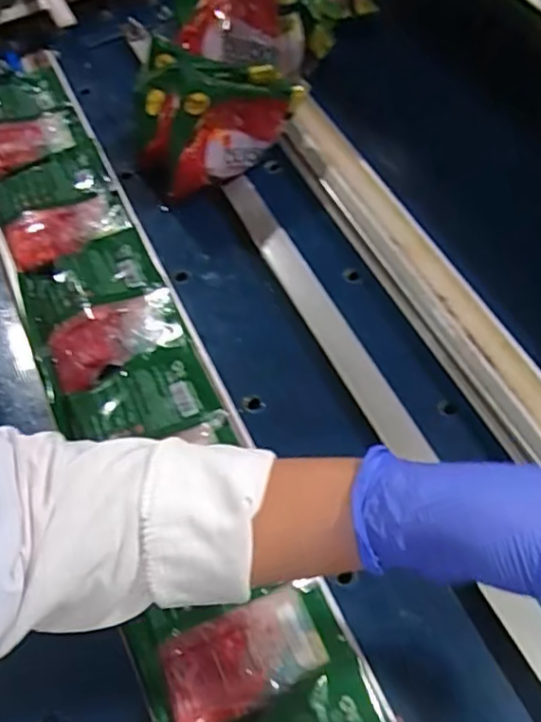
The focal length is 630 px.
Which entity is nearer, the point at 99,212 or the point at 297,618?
the point at 297,618

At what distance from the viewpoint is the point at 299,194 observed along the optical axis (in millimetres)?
673

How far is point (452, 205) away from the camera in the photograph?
1.031 m

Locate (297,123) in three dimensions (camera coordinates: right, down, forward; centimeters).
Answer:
(2.8, -23.9, 67.0)

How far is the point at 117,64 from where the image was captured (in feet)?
2.739

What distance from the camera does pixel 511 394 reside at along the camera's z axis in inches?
19.49

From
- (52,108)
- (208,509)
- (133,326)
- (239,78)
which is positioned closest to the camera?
(208,509)

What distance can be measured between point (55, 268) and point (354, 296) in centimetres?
28.0

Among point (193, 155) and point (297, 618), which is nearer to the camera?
point (297, 618)

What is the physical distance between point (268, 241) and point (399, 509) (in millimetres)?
412

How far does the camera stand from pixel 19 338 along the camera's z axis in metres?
0.575

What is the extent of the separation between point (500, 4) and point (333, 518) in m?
0.821

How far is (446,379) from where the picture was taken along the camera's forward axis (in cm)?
51.9

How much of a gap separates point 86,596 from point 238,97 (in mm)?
492

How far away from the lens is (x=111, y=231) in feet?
2.013

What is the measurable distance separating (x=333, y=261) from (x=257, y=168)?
0.149 m

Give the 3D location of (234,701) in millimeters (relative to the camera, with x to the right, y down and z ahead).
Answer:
(-23, 214, 378)

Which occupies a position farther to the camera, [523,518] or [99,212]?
[99,212]

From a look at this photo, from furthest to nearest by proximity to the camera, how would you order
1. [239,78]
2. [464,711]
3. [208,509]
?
[239,78]
[464,711]
[208,509]

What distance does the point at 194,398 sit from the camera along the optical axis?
0.509 m

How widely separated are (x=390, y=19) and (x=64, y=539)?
2.728 feet

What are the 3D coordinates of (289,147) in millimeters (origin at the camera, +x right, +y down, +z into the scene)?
(19, -218, 676)

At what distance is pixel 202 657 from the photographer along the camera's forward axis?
38.7 centimetres
